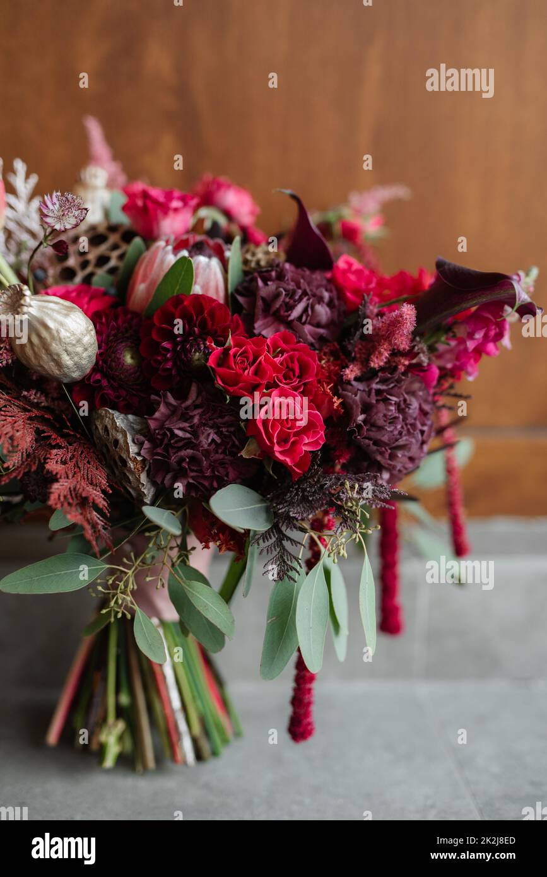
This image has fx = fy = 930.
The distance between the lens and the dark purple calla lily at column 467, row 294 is 60.5 cm.
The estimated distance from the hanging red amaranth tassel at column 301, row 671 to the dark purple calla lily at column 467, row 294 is 28.1 cm.
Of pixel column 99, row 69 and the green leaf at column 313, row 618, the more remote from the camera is pixel column 99, row 69.
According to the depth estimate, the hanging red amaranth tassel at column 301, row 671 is 65.1 cm from the camera.
